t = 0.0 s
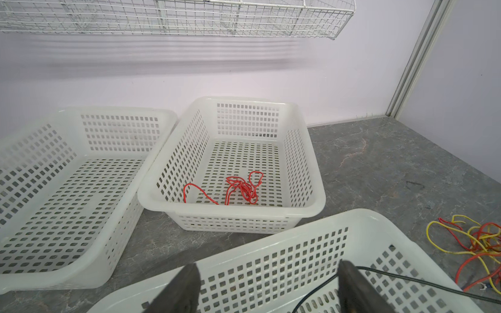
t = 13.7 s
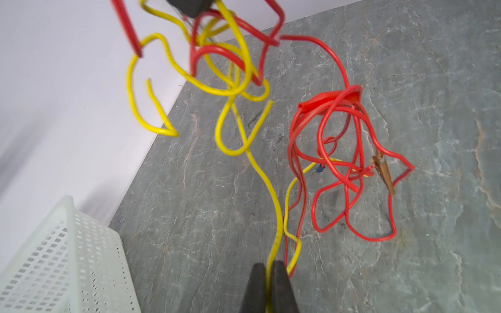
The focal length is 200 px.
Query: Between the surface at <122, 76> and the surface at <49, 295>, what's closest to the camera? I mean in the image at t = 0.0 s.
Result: The surface at <49, 295>
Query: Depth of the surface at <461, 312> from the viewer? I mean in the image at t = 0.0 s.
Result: 179 mm
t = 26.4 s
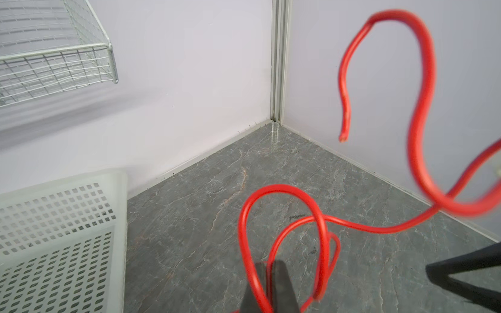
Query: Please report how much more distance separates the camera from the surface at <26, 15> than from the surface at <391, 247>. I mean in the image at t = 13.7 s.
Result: 205 mm
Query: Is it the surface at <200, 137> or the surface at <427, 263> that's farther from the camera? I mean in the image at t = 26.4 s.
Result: The surface at <200, 137>
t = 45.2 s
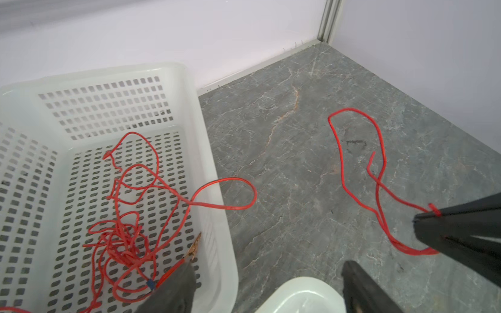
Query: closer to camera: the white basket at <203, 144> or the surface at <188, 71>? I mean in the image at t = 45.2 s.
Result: The white basket at <203, 144>
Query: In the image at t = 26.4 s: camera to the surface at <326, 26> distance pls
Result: 493 mm
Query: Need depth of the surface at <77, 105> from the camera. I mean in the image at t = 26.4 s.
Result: 381 mm
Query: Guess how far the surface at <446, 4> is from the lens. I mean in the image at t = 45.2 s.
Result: 396 mm
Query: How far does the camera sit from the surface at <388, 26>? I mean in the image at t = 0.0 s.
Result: 584 mm
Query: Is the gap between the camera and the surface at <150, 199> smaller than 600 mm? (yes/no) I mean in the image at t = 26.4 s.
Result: Yes
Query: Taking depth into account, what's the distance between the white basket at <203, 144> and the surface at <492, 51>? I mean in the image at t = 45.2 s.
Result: 578 mm
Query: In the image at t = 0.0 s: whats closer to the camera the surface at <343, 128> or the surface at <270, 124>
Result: The surface at <270, 124>
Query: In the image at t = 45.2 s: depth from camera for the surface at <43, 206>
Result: 302 mm
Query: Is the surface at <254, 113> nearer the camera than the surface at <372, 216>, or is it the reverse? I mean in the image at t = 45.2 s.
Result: The surface at <372, 216>
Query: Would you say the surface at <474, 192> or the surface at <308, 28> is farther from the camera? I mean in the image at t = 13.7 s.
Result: The surface at <308, 28>
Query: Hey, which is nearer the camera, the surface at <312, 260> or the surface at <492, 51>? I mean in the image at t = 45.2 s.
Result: The surface at <312, 260>
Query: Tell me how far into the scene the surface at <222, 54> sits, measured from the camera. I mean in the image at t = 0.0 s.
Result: 504 mm
